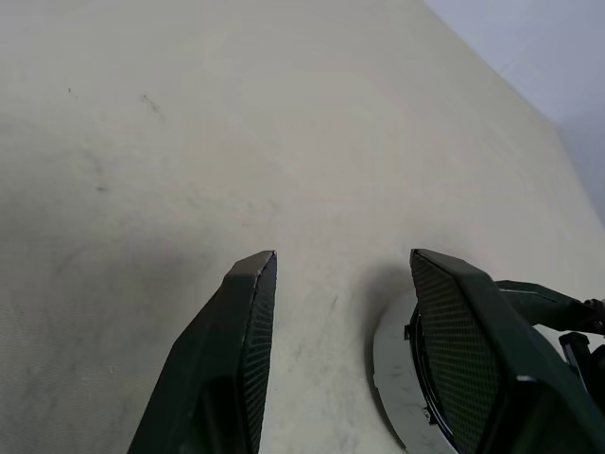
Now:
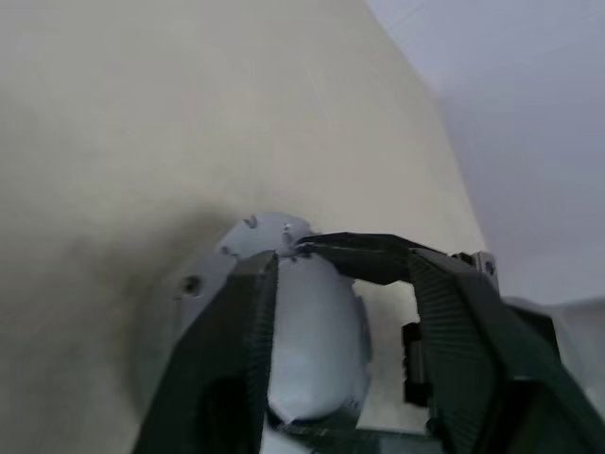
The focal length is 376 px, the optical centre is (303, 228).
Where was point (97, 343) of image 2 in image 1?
[361, 392]
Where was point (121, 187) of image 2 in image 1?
[352, 264]
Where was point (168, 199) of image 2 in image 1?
[382, 270]
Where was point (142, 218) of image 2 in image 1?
[369, 288]
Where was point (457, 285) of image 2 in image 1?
on the gripper
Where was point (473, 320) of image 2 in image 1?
on the gripper
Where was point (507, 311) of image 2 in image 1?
on the gripper
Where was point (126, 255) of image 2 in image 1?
[365, 320]
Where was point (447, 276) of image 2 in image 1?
on the gripper
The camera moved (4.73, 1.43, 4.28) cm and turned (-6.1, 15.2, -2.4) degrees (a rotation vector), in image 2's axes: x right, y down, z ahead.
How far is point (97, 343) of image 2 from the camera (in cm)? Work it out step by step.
Same point in image 1: (361, 392)
Lens distortion: small
Without the rotation = (361, 392) rotated by (6.1, -15.2, 2.4) degrees = (254, 346)
Shift in x = 254 − 97 = 157 px
Pixels from centre = 254 − 303 = -49 px
Depth = (focal length × move right − pixels from centre × move ahead) / shift = (376 × 4.73 − (-49) × 4.28) / 157 = (1778.48 − (-209.72)) / 157 = 1988.2 / 157 = 12.7 cm
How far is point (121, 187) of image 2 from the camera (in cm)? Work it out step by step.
Same point in image 1: (352, 264)
Lens distortion: small
Without the rotation = (352, 264) rotated by (6.1, -15.2, 2.4) degrees = (251, 224)
Shift in x = 251 − 121 = 130 px
Pixels from centre = 251 − 303 = -52 px
Depth = (focal length × move right − pixels from centre × move ahead) / shift = (376 × 4.73 − (-52) × 4.28) / 130 = (1778.48 − (-222.56)) / 130 = 2001.04 / 130 = 15.4 cm
